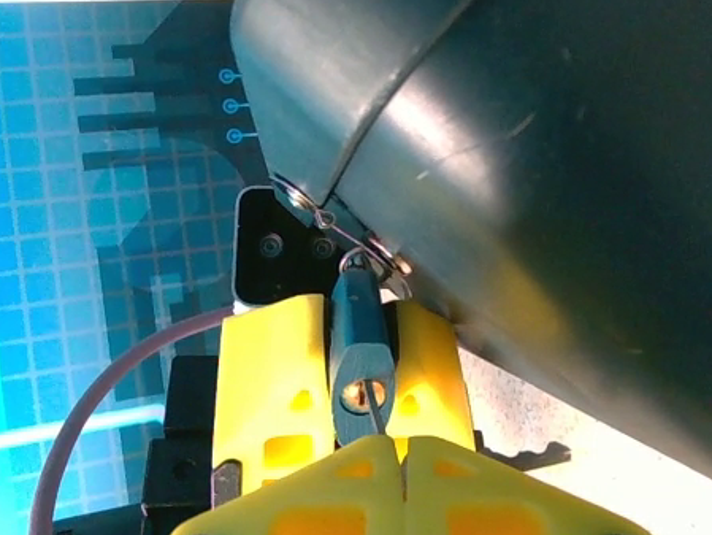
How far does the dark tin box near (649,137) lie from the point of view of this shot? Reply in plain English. From where the picture was taken, the dark tin box near (649,137) is about 5.1 centimeters away.
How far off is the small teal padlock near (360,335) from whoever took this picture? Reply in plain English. Relative to the camera, the small teal padlock near (360,335) sits at a depth of 11.0 centimeters.
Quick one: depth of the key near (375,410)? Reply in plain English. From where the picture was taken, the key near (375,410) is about 11.3 centimeters away.
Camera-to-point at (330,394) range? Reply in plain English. The camera is separated from the point at (330,394) by 11.7 centimeters.
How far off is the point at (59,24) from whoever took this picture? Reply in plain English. Looking through the camera, the point at (59,24) is about 71.3 centimeters away.
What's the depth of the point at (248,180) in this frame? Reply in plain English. The range from the camera to the point at (248,180) is 75.4 centimeters.
